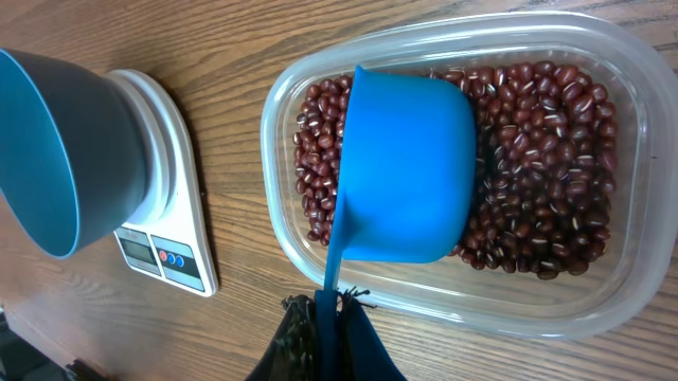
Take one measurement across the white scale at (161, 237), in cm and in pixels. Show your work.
Real span ≈ 21.9 cm
Opposite edges: (130, 70), (171, 283)
Span in pixels = √((171 − 130)² + (283 − 70)²) = 217 px
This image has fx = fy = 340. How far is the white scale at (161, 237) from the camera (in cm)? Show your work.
Distance = focal length × real span / span in pixels = 340 × 21.9 / 217 = 34.3 cm
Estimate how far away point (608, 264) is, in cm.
12.2
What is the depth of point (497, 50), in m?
0.123
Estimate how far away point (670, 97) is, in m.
0.093
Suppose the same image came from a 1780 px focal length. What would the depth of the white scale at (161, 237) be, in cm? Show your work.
Distance = focal length × real span / span in pixels = 1780 × 21.9 / 217 = 179.6 cm
